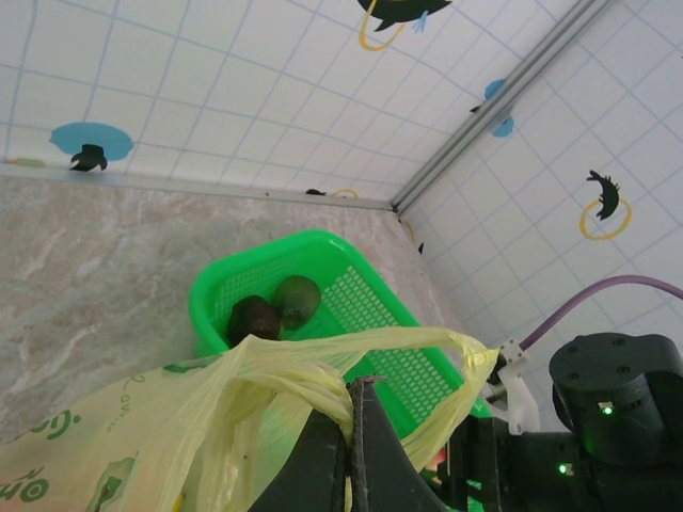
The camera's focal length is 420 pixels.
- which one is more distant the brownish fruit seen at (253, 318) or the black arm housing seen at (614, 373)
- the brownish fruit
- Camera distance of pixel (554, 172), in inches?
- 29.4in
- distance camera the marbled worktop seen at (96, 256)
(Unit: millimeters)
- 459mm
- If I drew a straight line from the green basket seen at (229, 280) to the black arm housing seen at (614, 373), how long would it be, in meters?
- 0.343m
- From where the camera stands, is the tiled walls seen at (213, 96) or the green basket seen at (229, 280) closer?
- the green basket
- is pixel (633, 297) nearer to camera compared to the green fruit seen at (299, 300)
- no
